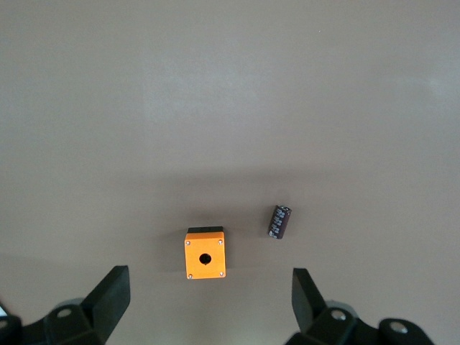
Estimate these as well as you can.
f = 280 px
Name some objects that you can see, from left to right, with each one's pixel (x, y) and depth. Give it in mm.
1. orange box: [204, 247]; 504 mm
2. black cylindrical capacitor: [281, 213]; 540 mm

